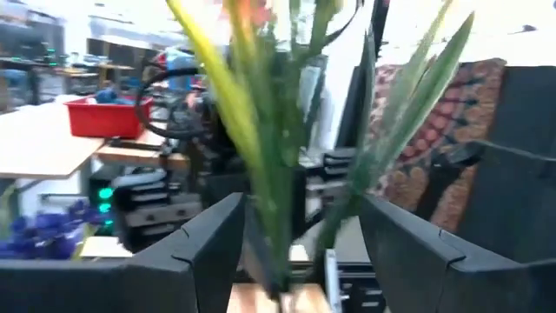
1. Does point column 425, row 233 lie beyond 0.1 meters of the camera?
No.
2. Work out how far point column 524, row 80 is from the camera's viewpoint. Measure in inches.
About 77.4 inches.
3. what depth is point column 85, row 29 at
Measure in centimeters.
About 461.8 centimeters.
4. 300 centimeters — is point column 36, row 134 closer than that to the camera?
Yes.
